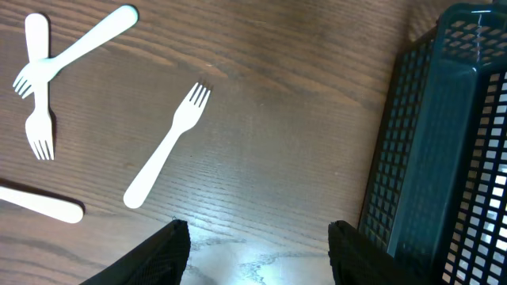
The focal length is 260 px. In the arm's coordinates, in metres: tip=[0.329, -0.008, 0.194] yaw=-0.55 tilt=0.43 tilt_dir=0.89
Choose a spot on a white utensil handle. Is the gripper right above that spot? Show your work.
White utensil handle: at (138, 190)
Going straight down, the gripper lands at: (243, 166)
Gap right in the picture ~ -0.120 m
Gap up in the picture ~ -0.028 m
Picture right, in the arm's axes = (cos(yaw), sin(yaw)) = (cos(-0.55), sin(-0.55)) = (0.853, -0.523)
Picture up, in the arm's axes = (-sin(yaw), cos(yaw)) = (0.523, 0.853)
Move = gap right * picture right + gap up * picture up = -0.120 * (0.853, -0.523) + (-0.028) * (0.523, 0.853) = (-0.117, 0.039) m
New position = tip + move = (0.329, -0.008) + (-0.117, 0.039) = (0.212, 0.031) m
Distance to move = sqrt((-0.117)**2 + 0.039**2) = 0.123 m
Lined up (within 0.02 m)? 0.123 >= 0.02, so no
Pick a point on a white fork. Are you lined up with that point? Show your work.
White fork: at (188, 112)
Going straight down, the gripper lands at: (243, 166)
Gap right in the picture ~ -0.062 m
Gap up in the picture ~ 0.063 m
Picture right, in the arm's axes = (cos(yaw), sin(yaw)) = (cos(-0.55), sin(-0.55)) = (0.853, -0.523)
Picture up, in the arm's axes = (-sin(yaw), cos(yaw)) = (0.523, 0.853)
Move = gap right * picture right + gap up * picture up = -0.062 * (0.853, -0.523) + 0.063 * (0.523, 0.853) = (-0.020, 0.086) m
New position = tip + move = (0.329, -0.008) + (-0.020, 0.086) = (0.309, 0.078) m
Distance to move = sqrt((-0.020)**2 + 0.086**2) = 0.088 m
Lined up (within 0.02 m)? 0.088 >= 0.02, so no
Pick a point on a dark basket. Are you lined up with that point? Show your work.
Dark basket: at (433, 221)
Going straight down, the gripper lands at: (243, 166)
Gap right in the picture ~ 0.231 m
Gap up in the picture ~ -0.065 m
Picture right, in the arm's axes = (cos(yaw), sin(yaw)) = (cos(-0.55), sin(-0.55)) = (0.853, -0.523)
Picture up, in the arm's axes = (-sin(yaw), cos(yaw)) = (0.523, 0.853)
Move = gap right * picture right + gap up * picture up = 0.231 * (0.853, -0.523) + (-0.065) * (0.523, 0.853) = (0.163, -0.176) m
New position = tip + move = (0.329, -0.008) + (0.163, -0.176) = (0.492, -0.184) m
Distance to move = sqrt(0.163**2 + (-0.176)**2) = 0.240 m
Lined up (within 0.02 m)? 0.240 >= 0.02, so no
